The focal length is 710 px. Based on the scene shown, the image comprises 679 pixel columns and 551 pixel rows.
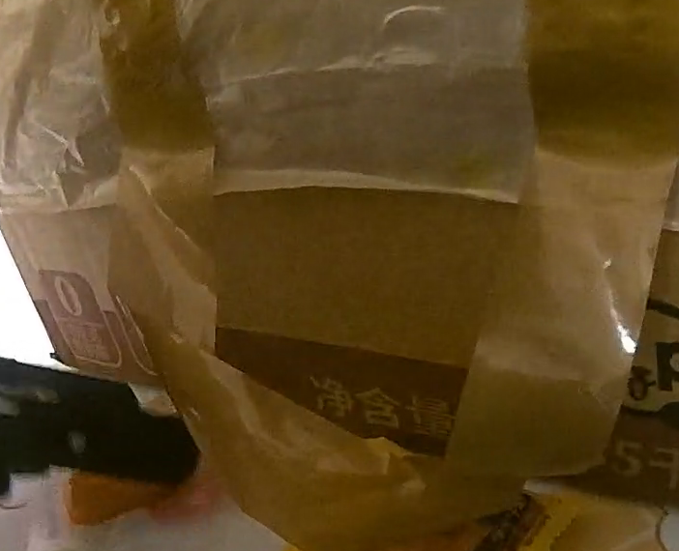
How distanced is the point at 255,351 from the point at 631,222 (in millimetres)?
125

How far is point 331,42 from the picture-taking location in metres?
0.147

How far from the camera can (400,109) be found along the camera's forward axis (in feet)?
0.481

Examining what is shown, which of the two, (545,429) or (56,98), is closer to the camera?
(545,429)

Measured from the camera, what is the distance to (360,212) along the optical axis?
0.166 metres

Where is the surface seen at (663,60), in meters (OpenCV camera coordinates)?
(0.054, -0.040, 0.114)

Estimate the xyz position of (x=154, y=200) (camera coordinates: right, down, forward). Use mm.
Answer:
(-48, -21, 184)

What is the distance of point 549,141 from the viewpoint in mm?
133

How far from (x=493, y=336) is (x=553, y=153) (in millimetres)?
37

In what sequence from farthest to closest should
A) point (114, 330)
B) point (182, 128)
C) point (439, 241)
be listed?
point (114, 330) → point (182, 128) → point (439, 241)

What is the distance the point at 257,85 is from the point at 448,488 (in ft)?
0.329

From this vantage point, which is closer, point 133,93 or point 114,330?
point 133,93

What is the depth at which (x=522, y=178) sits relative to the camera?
0.140m

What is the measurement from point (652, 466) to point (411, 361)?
0.220 ft

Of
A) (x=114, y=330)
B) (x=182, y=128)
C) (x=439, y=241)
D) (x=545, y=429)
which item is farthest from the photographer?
(x=114, y=330)

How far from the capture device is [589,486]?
0.585ft

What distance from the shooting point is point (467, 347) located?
17.1 centimetres

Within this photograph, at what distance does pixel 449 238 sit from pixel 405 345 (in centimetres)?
3.6

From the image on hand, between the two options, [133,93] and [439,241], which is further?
[133,93]

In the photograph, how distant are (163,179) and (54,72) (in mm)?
52

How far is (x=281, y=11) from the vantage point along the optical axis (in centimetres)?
14.9

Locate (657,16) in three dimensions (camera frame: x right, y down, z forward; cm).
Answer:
(5.2, -4.7, 11.1)

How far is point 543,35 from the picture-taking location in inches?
4.85
